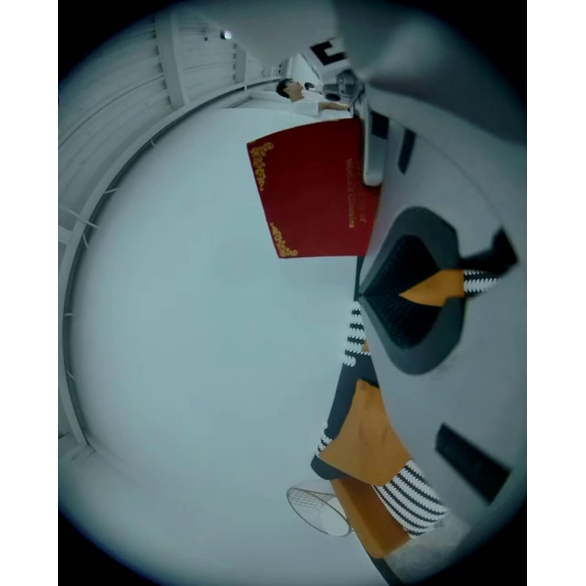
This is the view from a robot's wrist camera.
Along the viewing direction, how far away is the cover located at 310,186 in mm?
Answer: 153 millimeters or so.
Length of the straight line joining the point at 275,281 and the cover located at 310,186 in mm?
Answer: 481 millimeters or so.
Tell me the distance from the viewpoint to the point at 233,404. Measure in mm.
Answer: 506 millimeters.
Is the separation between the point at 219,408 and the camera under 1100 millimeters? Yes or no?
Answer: Yes
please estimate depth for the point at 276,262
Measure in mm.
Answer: Close to 629 millimeters.
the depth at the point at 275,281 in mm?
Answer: Around 616 millimeters.
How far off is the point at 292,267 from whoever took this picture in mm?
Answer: Looks like 636 millimeters.
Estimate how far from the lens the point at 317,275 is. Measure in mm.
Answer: 649 millimeters, roughly.
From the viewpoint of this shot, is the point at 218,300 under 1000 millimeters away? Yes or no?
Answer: Yes
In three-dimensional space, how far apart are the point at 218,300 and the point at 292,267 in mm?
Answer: About 368 millimeters apart.
